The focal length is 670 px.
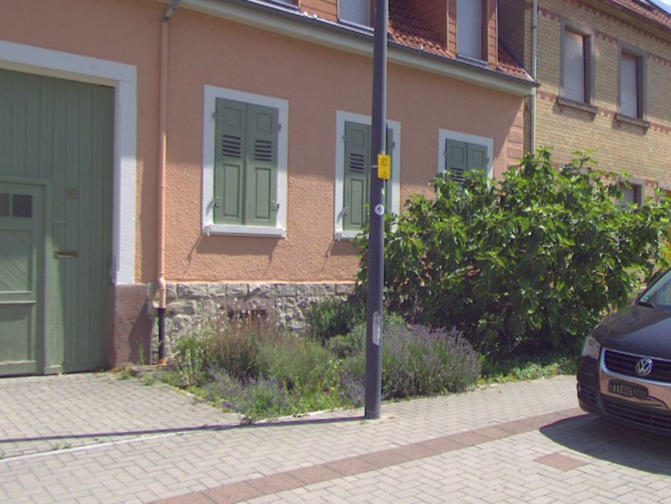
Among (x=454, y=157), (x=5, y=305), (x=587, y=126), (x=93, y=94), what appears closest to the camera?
(x=5, y=305)

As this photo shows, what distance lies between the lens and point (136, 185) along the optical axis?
8.71m

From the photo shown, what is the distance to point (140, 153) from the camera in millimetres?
8748

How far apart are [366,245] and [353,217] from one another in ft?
3.06

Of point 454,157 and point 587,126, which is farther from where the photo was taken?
point 587,126

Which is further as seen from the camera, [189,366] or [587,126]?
[587,126]

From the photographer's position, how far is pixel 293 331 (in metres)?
9.11

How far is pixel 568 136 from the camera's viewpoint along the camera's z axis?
1357 centimetres

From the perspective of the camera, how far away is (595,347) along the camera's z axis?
18.5 feet

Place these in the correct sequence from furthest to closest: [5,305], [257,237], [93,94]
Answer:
1. [257,237]
2. [93,94]
3. [5,305]

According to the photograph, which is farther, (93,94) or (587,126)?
(587,126)

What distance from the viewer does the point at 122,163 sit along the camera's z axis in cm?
864

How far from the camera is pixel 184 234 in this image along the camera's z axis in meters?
9.04

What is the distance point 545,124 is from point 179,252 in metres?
7.86

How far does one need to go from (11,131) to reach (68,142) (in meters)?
0.61

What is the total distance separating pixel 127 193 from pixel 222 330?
7.23ft

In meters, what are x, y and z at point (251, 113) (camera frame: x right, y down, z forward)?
(-1.15, -1.85, 9.56)

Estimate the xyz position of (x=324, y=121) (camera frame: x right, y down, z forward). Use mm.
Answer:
(-139, -1890, 10254)

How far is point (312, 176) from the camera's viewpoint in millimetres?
10149

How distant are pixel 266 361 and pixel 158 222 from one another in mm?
2626

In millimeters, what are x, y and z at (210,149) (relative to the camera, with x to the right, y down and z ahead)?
(-1652, -1326, 9265)

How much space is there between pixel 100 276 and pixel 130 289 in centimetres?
40

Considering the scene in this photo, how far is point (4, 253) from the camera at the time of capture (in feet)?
26.6
